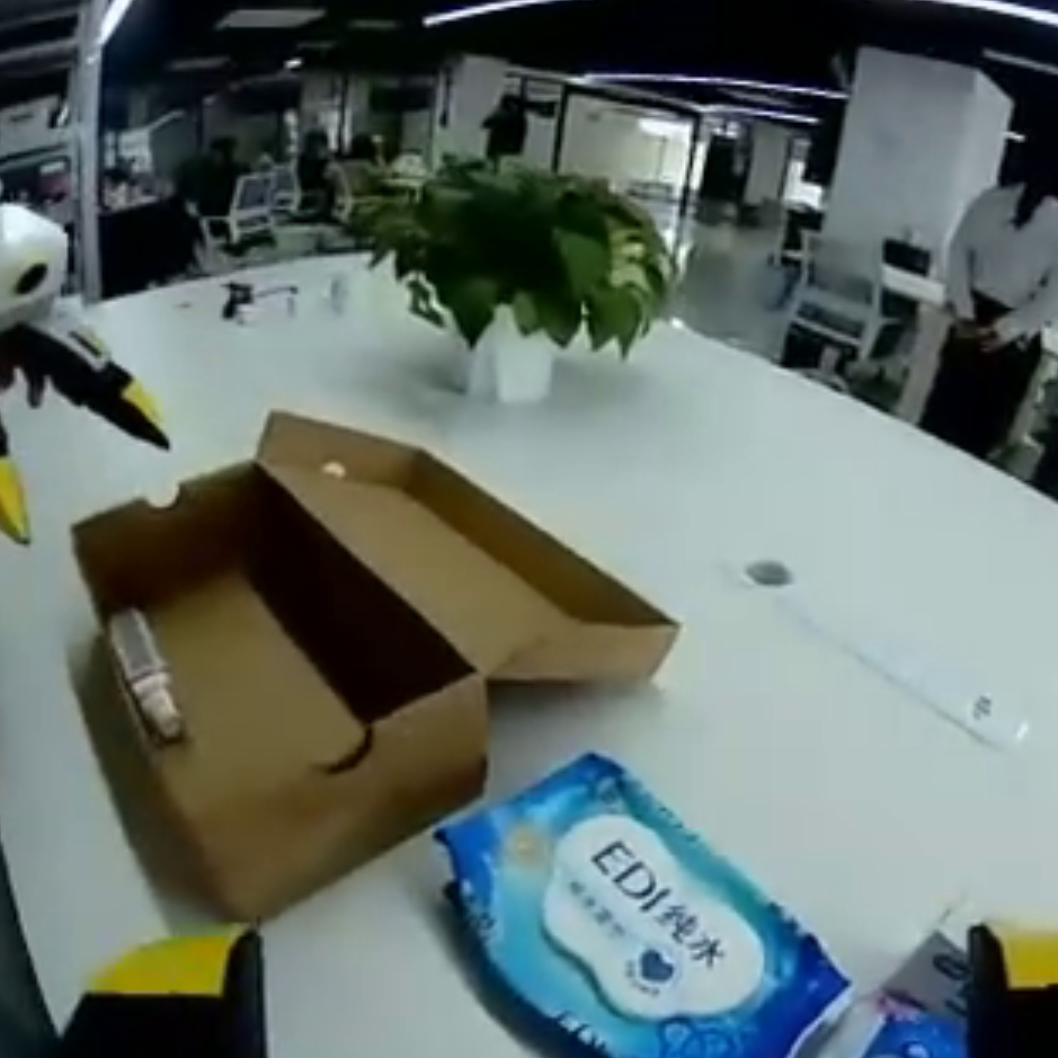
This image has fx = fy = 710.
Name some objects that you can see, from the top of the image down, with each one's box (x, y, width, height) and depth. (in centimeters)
1. green potted plant: [355, 159, 318, 243]; 69.3 cm
2. white office chair: [788, 237, 98, 138]; 300.6 cm
3. brown cardboard box: [74, 412, 602, 511]; 42.9 cm

